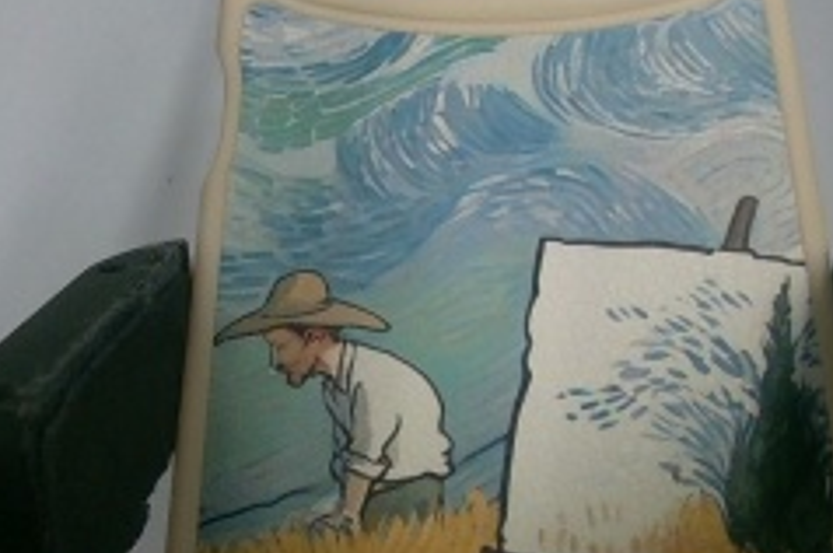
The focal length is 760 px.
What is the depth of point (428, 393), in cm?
7.9
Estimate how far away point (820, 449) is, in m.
0.078
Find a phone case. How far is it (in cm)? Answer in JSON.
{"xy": [519, 449], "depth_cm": 7.7}
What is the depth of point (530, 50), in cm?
9.2
